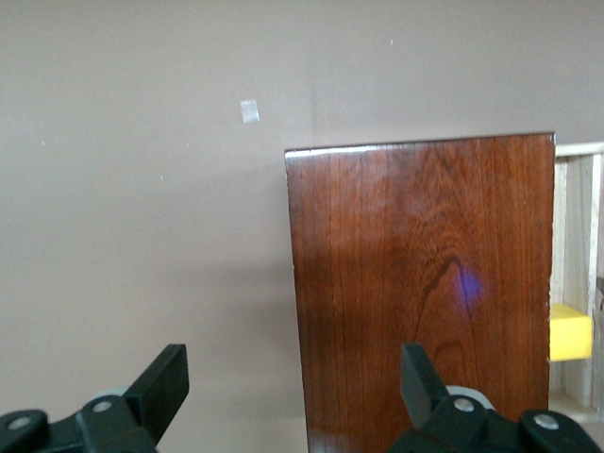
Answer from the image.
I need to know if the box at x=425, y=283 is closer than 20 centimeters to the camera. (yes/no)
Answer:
No.
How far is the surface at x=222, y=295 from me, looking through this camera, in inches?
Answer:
22.7
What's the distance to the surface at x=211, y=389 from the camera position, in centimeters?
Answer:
60.1
